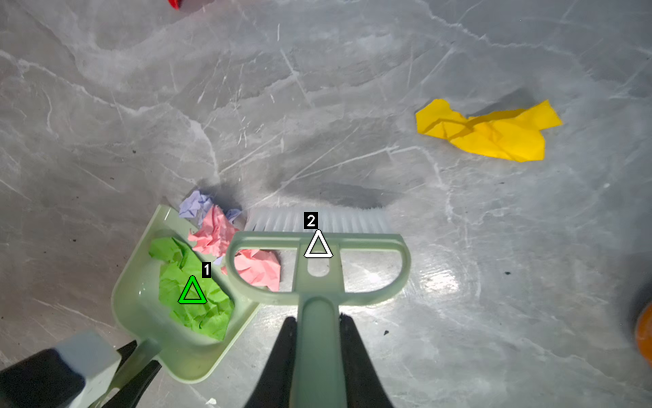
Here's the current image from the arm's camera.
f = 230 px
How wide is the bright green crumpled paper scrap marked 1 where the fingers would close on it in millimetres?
53 mm
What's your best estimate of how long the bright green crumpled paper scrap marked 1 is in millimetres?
108 mm
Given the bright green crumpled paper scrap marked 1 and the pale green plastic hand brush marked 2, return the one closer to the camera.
the pale green plastic hand brush
